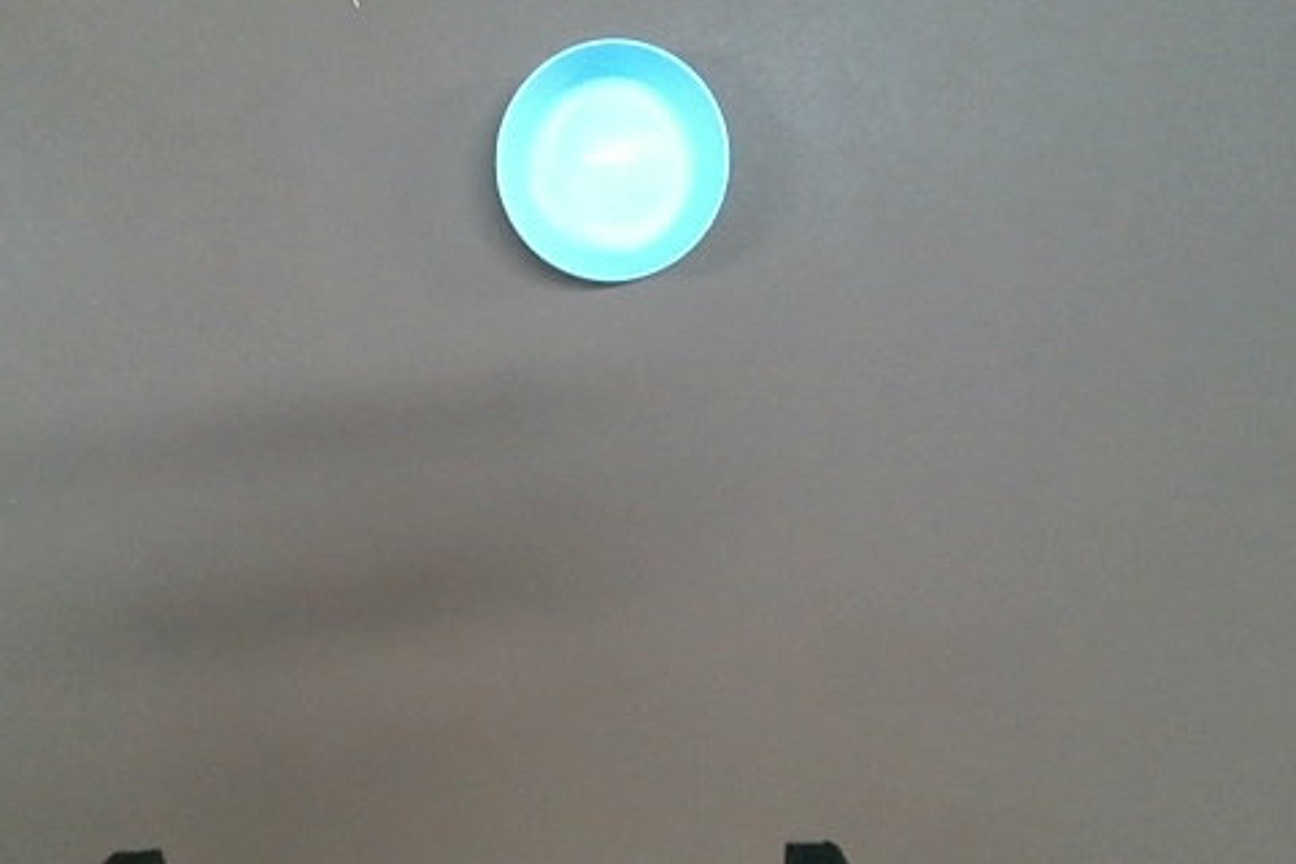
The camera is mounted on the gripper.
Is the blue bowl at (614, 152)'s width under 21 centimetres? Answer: Yes.
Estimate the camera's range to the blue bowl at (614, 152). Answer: 57.1 centimetres.
